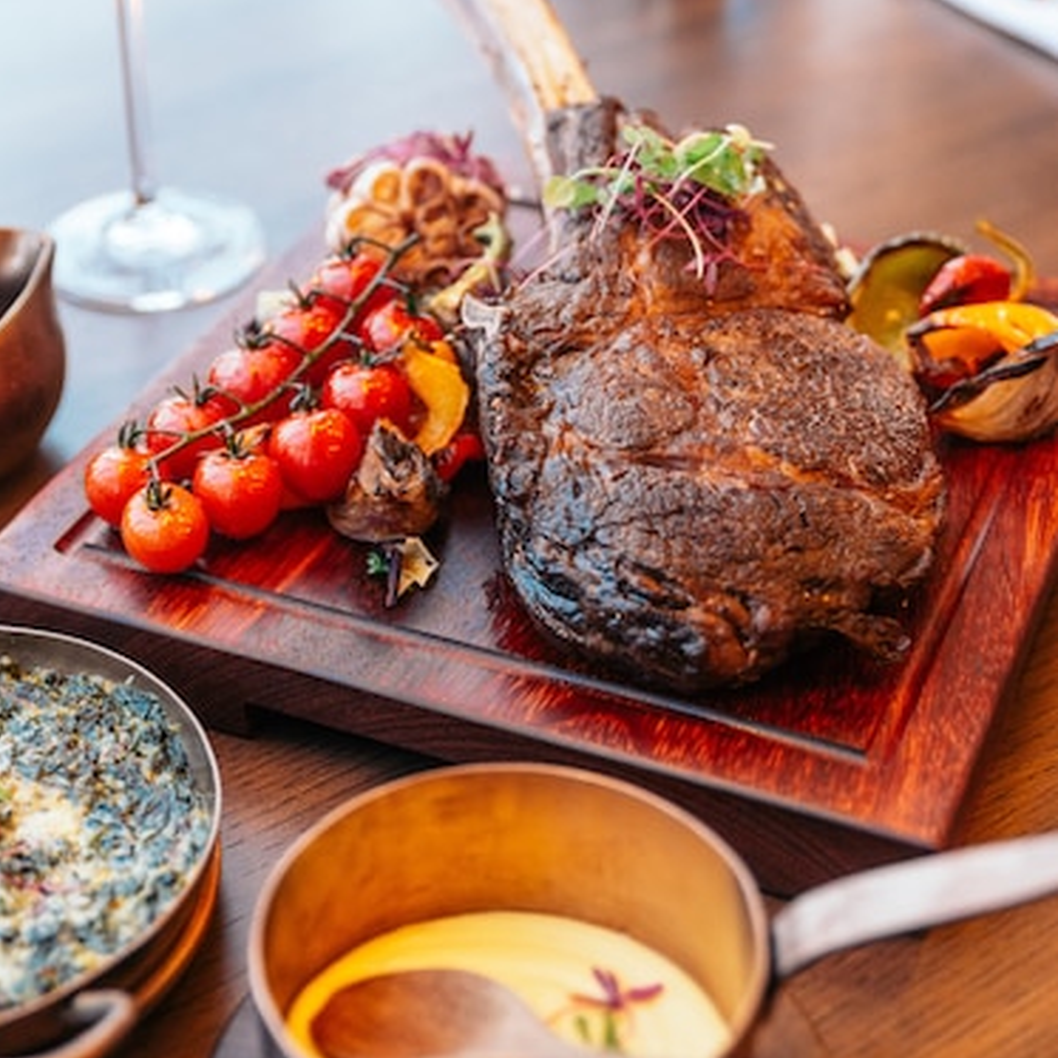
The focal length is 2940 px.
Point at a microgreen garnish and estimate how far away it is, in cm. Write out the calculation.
Pixel: (670, 185)
Opposite edges: (546, 188), (761, 182)
Span in pixels = √((761 − 546)² + (188 − 182)²) = 215 px
Actual span ≈ 6.7 cm
Depth = focal length × actual span ÷ span in pixels = 2940 × 6.7 ÷ 215 = 91.6 cm
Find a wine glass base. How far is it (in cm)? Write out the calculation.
Pixel: (154, 251)
Opposite edges: (58, 259), (262, 245)
Span in pixels = √((262 − 58)² + (259 − 245)²) = 204 px
Actual span ≈ 7.4 cm
Depth = focal length × actual span ÷ span in pixels = 2940 × 7.4 ÷ 204 = 106.6 cm
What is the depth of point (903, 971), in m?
0.776
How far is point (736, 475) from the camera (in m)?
0.823
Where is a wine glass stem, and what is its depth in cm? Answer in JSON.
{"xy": [131, 58], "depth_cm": 103.1}
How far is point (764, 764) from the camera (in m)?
0.795
